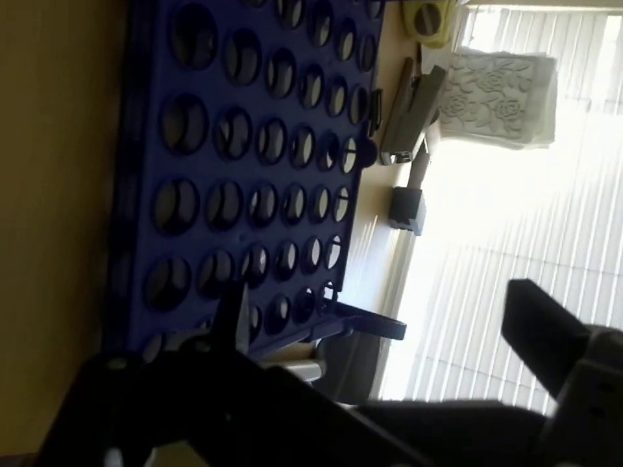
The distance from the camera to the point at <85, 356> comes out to 204 mm.
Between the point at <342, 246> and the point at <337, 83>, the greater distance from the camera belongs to the point at <342, 246>.
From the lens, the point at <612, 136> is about 856 mm away.
